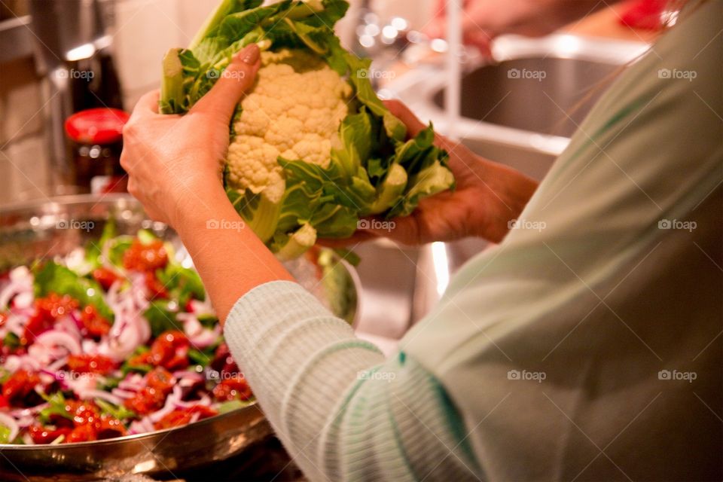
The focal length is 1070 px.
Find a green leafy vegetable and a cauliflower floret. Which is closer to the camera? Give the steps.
Green leafy vegetable: at (70, 287), depth ≈ 103.5 cm
Cauliflower floret: at (285, 120), depth ≈ 87.3 cm
Compare the depths: 87.3 < 103.5
Closer to the camera: cauliflower floret
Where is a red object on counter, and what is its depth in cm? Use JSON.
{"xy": [98, 149], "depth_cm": 112.9}
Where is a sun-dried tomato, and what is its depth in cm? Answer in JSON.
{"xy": [184, 416], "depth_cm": 88.9}
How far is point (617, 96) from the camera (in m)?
0.66
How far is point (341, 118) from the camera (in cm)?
89.3
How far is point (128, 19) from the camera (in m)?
1.25
